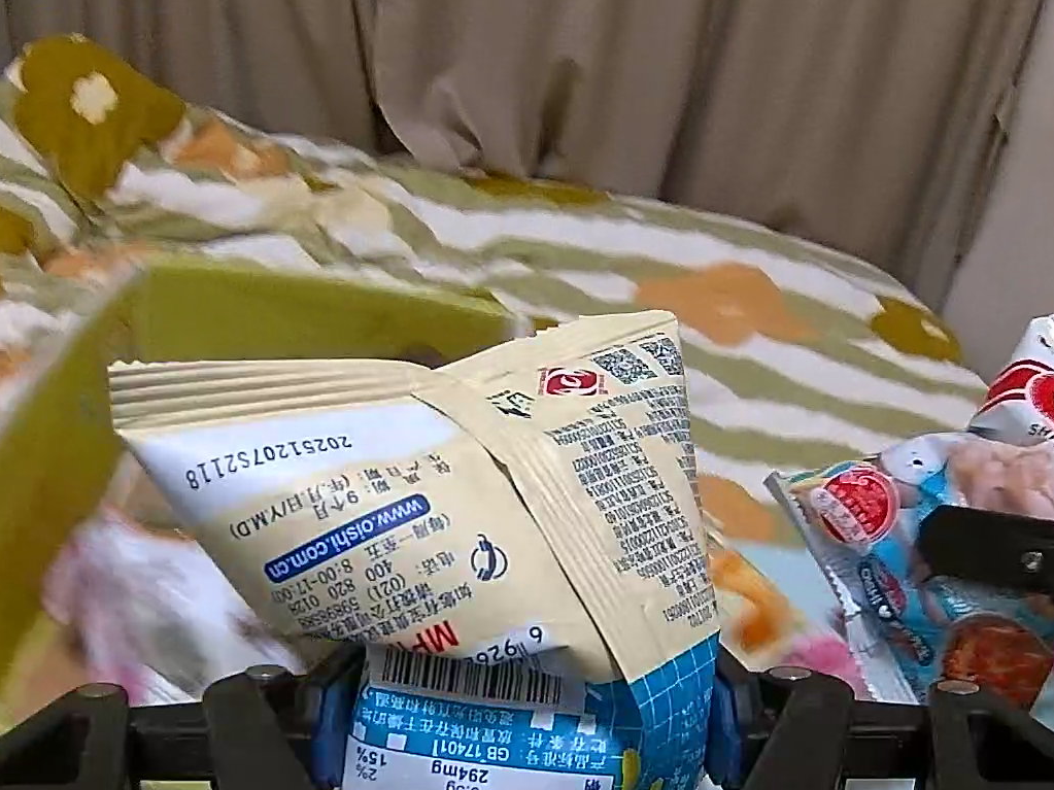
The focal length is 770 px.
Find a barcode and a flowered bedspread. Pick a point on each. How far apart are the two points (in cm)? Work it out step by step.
Barcode: at (516, 684), depth ≈ 11.6 cm
Flowered bedspread: at (80, 167), depth ≈ 98.5 cm
Difference in the image plane ≈ 86.0 cm
Depth difference = 98.5 - 11.6 = 86.9 cm
Distance = √(difference in the image plane² + depth difference²) = √(86.0² + 86.9²) = 122.3 cm
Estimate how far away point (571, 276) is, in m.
1.109
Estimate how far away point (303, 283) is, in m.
0.435
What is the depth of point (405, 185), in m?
1.188
